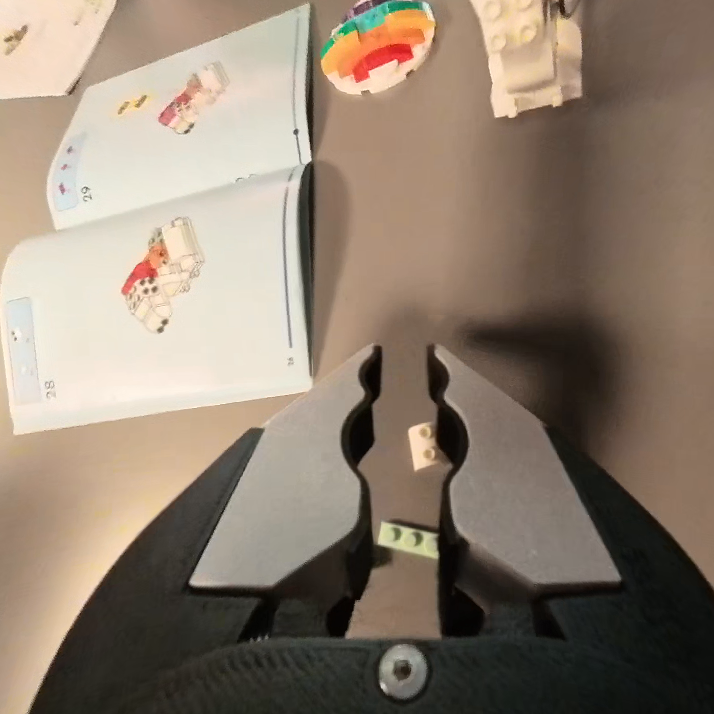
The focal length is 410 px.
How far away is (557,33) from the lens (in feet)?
0.463

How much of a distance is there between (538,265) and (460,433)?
10.1 centimetres

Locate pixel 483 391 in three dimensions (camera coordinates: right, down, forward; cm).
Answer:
(3.4, 1.0, 10.5)

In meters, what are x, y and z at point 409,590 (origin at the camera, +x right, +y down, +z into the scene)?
(0.020, 0.084, 0.139)

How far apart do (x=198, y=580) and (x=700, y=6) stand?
28.5cm

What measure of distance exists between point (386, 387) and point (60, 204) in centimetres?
24.2

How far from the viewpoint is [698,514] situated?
11.4 centimetres

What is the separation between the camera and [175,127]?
0.271 meters

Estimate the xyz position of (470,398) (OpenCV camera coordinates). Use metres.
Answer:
(0.030, 0.012, 0.103)

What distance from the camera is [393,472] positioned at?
0.512 ft

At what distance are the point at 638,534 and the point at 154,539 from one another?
8.3 centimetres

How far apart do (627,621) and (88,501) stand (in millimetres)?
225

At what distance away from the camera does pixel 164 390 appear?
0.207 m

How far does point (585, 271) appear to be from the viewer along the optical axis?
0.156 m

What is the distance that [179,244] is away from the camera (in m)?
0.220

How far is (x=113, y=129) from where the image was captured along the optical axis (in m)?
0.291

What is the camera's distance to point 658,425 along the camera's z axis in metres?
0.127
